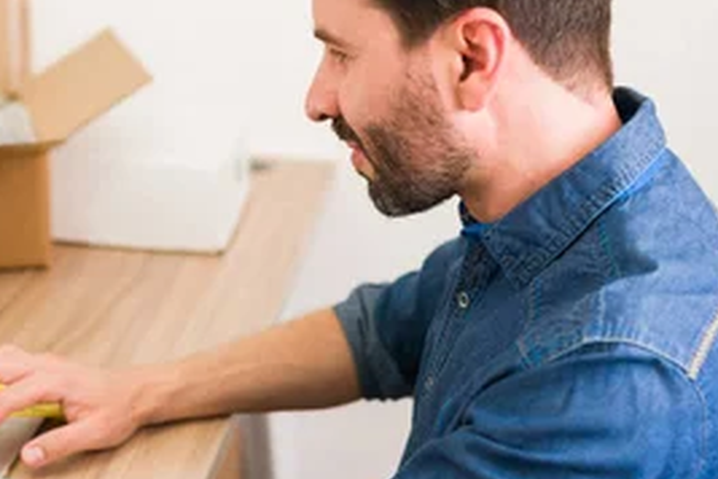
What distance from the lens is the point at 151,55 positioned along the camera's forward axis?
2.00m

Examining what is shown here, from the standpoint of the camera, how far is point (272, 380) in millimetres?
1389

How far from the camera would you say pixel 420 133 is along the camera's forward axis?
113cm

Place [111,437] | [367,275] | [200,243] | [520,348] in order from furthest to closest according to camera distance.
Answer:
1. [367,275]
2. [200,243]
3. [111,437]
4. [520,348]

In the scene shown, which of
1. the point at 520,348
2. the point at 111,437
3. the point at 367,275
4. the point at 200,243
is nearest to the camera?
the point at 520,348

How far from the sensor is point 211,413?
1362mm

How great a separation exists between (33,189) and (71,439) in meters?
0.46

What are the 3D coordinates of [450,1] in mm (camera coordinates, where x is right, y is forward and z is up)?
(68, 1077, 176)

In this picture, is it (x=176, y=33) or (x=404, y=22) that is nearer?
(x=404, y=22)

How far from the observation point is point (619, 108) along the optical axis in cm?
120

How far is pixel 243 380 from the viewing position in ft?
4.52

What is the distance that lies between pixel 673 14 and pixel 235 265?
674mm

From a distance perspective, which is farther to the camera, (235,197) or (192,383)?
(235,197)

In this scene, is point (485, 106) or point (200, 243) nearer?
point (485, 106)

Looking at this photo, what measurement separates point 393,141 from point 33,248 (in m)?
0.68

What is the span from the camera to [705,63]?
1918 millimetres

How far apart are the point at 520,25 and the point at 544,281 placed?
193mm

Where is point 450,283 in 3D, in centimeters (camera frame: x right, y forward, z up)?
(8, 126, -4)

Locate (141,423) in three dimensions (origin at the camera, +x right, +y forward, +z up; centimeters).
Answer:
(-20, 133, -17)

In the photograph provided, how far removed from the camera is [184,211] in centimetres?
175

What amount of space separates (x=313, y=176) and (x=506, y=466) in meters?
1.06

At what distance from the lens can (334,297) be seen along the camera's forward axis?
6.88 feet

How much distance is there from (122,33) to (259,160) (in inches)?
10.1
